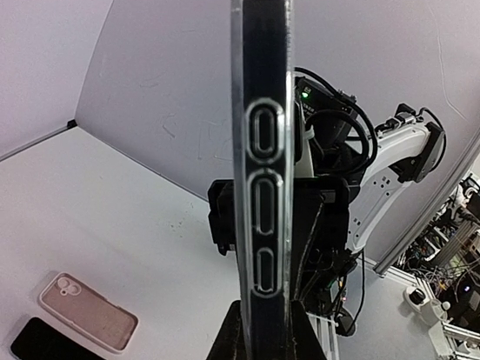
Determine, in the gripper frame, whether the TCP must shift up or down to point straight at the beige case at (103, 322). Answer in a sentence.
Go down.
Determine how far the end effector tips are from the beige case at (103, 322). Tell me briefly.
39.8cm.
